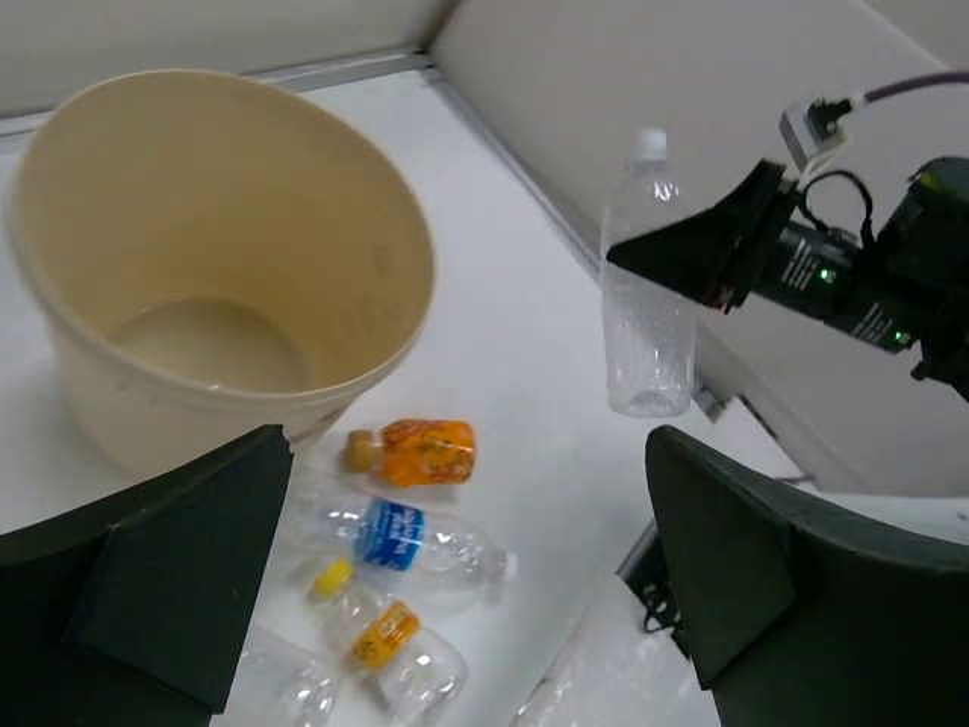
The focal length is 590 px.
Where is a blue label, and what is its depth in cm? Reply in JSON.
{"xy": [391, 529], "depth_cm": 49.8}
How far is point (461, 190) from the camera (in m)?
0.816
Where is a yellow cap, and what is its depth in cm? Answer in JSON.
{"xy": [327, 583], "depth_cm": 48.3}
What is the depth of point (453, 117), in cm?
87.7
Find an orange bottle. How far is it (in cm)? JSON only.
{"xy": [415, 450], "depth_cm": 54.8}
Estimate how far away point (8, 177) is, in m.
0.533
